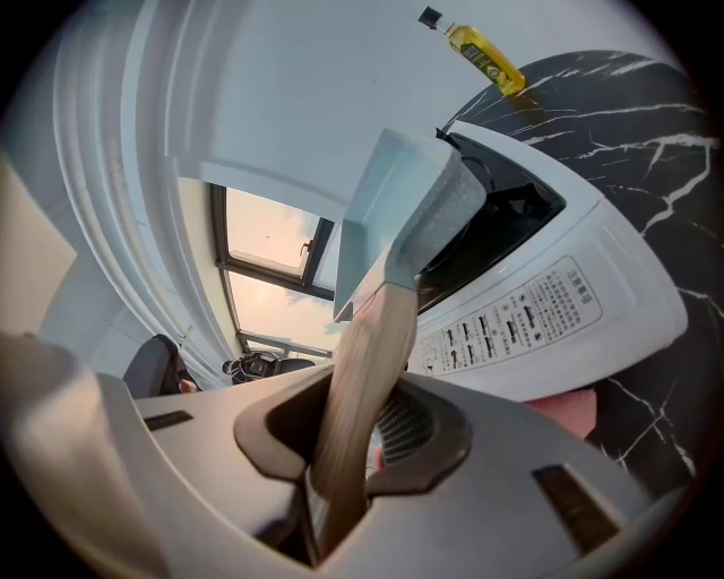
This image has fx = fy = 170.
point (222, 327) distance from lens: 185.7 centimetres
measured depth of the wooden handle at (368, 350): 6.9 centimetres
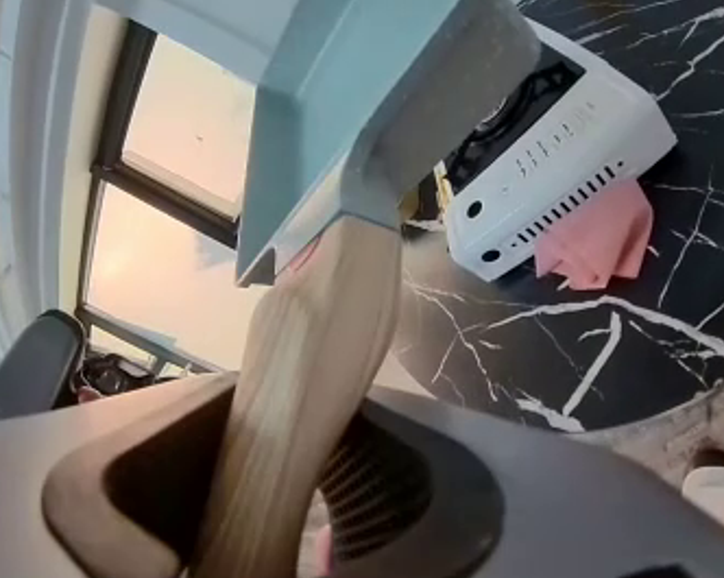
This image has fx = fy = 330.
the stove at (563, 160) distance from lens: 29.8 centimetres
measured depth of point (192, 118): 125.8 centimetres
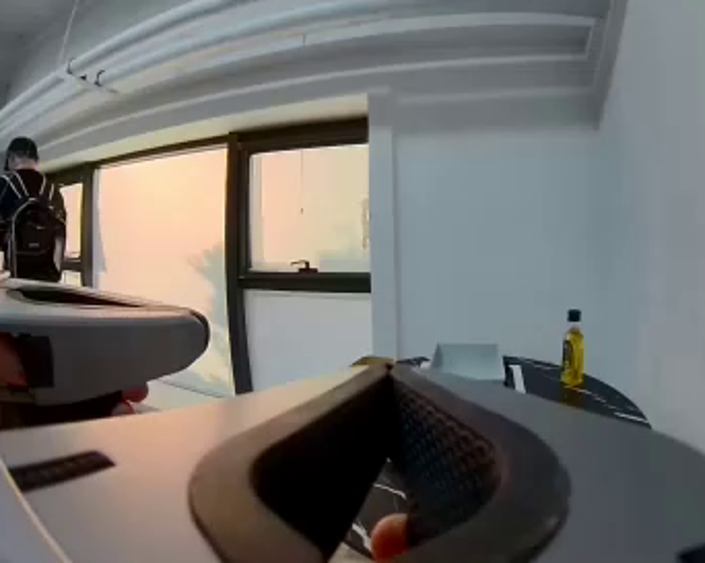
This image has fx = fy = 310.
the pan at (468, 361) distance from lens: 76.8 centimetres
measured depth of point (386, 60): 125.0 centimetres
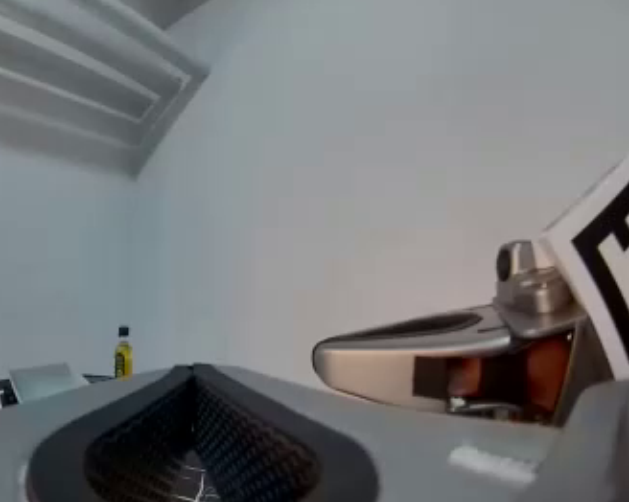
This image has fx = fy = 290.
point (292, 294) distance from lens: 97.5 centimetres
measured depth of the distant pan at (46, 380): 47.4 centimetres
